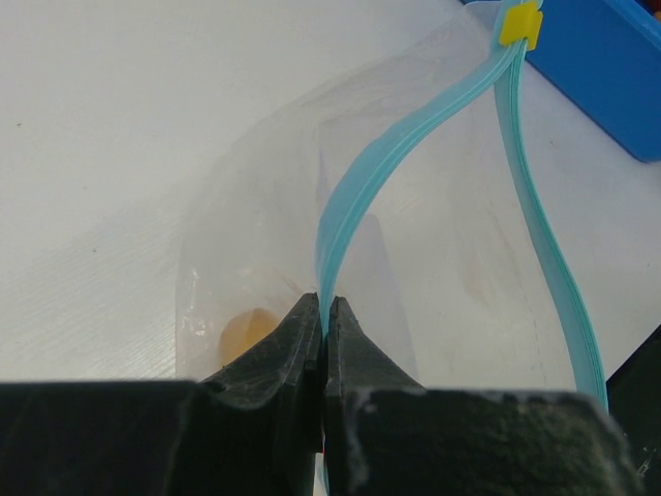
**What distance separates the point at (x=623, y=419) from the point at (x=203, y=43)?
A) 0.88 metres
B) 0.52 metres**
B

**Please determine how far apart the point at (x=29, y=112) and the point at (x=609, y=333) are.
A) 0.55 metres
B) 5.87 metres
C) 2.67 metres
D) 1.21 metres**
A

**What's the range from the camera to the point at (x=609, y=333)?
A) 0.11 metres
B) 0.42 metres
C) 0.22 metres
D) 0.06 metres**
B

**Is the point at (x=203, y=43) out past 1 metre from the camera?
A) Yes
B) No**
B

